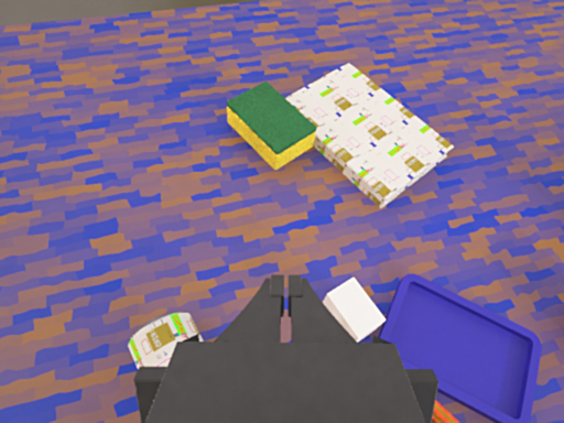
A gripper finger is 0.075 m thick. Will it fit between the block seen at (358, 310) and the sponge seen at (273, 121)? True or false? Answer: True
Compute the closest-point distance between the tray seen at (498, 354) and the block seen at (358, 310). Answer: 0.006 m
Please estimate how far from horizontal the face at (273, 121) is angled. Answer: 0°
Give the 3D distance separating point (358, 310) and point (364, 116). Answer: 0.248 m
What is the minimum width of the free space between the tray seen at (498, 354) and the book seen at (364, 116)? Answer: 0.081 m
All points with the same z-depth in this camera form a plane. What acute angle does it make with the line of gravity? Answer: 59°
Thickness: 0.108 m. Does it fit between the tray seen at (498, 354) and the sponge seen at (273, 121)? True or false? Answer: True
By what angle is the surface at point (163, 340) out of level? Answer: 1°
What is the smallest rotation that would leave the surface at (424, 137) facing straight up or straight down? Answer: 0°
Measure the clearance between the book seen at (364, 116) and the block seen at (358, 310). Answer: 0.108 m
